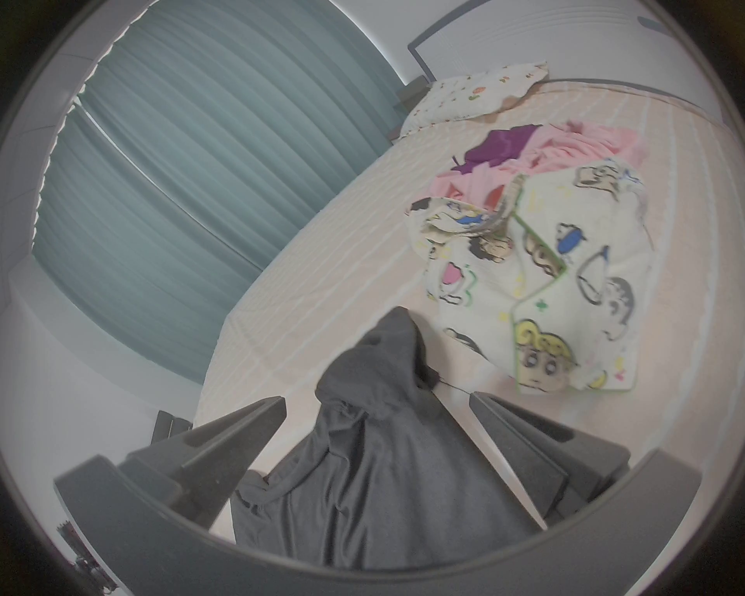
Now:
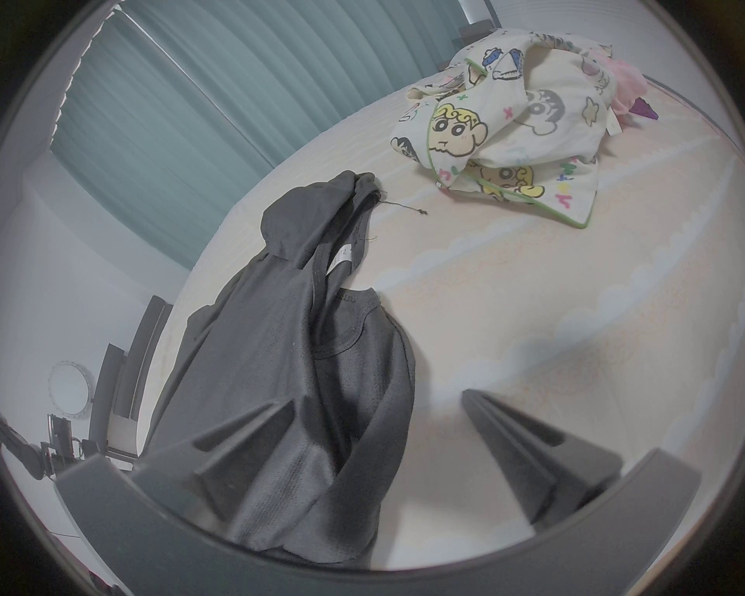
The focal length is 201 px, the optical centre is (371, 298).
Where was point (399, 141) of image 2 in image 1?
[459, 336]
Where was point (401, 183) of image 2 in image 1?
[450, 353]
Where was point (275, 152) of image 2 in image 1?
[257, 253]
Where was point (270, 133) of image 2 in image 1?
[248, 236]
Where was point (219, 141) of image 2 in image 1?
[199, 251]
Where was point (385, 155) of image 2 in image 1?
[406, 296]
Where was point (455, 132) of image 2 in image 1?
[548, 370]
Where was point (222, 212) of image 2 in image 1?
[215, 318]
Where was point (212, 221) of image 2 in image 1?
[206, 329]
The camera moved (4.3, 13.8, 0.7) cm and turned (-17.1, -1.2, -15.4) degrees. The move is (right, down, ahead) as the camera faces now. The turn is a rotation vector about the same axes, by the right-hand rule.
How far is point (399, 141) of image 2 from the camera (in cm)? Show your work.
Match in image 1: (459, 336)
Lens distortion: too large to triangulate
Depth ≈ 14.6 cm
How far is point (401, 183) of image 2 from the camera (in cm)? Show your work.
Match in image 1: (450, 353)
Lens distortion: too large to triangulate
Depth ≈ 19.4 cm
